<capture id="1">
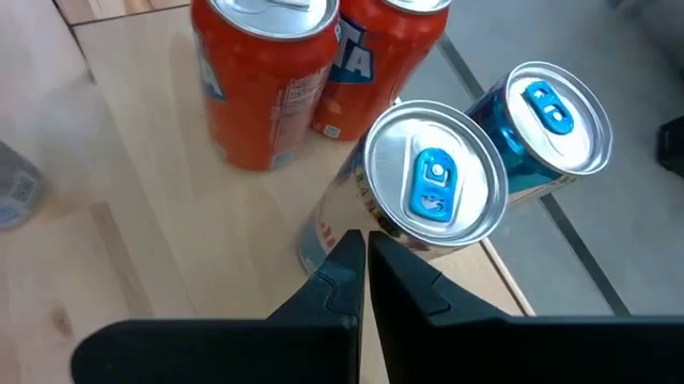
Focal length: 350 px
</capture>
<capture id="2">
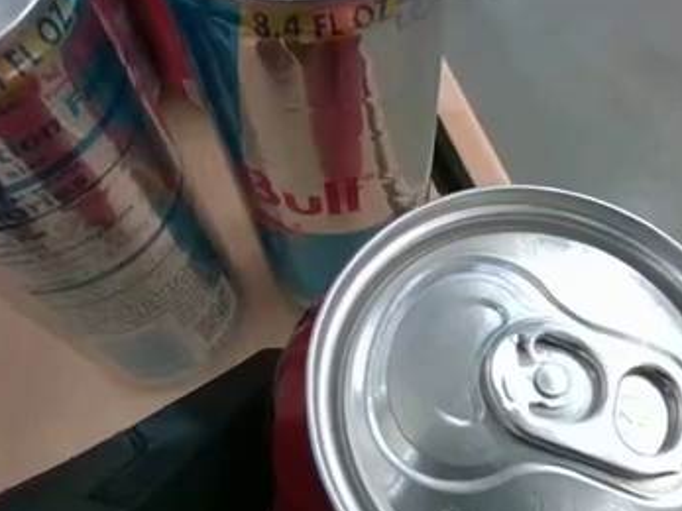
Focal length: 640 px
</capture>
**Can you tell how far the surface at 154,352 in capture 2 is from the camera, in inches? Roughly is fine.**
about 7 in

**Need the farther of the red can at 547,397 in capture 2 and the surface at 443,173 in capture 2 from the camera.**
the surface at 443,173 in capture 2

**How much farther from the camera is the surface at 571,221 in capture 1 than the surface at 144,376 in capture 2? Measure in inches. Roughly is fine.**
49 in

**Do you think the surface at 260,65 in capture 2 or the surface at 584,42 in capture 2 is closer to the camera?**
the surface at 260,65 in capture 2

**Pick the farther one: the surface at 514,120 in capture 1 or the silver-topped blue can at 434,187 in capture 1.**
the surface at 514,120 in capture 1

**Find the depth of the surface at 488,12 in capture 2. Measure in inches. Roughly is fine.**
about 59 in

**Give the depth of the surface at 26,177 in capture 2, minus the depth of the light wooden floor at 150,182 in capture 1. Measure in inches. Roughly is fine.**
-4 in

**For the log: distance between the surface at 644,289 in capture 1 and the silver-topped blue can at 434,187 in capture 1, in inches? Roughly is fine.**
about 73 in

